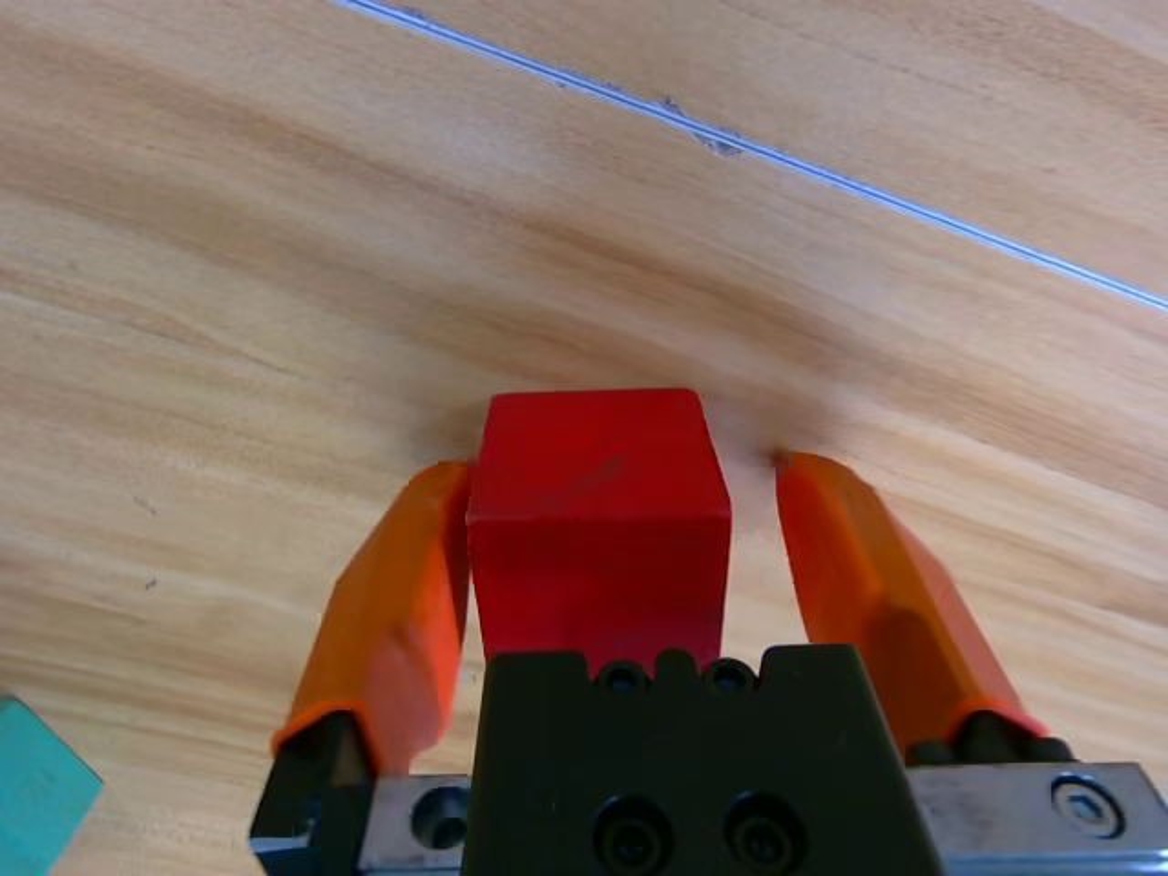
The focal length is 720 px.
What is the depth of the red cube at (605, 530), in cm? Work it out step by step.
True span ≈ 3.8 cm
Edge pixels: (468, 535), (728, 527)
Span in the image = √((728 − 468)² + (535 − 527)²) = 260 px
Depth = focal length × true span ÷ span in the image = 720 × 3.8 ÷ 260 = 10.5 cm
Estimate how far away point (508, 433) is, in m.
0.124
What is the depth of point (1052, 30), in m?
0.107
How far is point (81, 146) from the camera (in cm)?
11.6
